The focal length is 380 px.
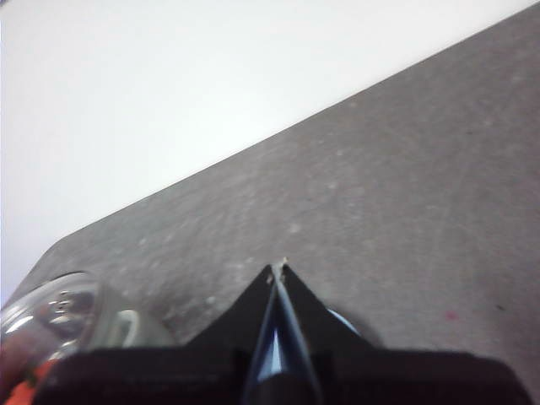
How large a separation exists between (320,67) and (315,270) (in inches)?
17.69

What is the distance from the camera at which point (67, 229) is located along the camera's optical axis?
103.1 cm

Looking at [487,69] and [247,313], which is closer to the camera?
[247,313]

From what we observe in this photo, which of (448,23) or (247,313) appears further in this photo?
(448,23)

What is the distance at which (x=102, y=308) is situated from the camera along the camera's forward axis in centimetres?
35.2

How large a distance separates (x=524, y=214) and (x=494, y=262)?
0.060m

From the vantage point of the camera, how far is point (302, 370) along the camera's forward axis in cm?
8.2

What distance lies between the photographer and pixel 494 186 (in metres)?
0.395

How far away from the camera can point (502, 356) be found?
0.276 m

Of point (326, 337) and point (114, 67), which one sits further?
point (114, 67)

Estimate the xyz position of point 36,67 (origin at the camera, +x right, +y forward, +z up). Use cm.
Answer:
(-48.3, 76.7, 27.1)

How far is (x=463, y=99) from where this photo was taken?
539mm

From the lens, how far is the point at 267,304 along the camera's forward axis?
0.099 metres

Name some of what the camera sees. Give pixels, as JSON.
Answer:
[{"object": "plate", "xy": [342, 321]}]

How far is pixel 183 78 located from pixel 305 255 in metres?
0.484

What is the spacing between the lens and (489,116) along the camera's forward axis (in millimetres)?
483

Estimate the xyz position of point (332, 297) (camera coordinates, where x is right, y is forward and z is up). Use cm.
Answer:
(5.9, 39.8, -10.1)

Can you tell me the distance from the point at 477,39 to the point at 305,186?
397 millimetres
